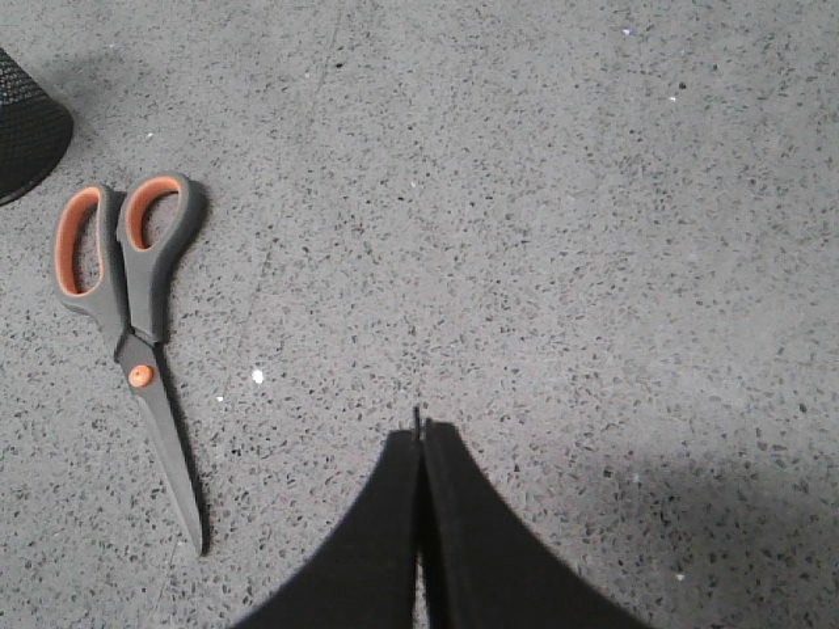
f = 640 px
From the fingertips, the distance to the scissors comes to 0.228 m.
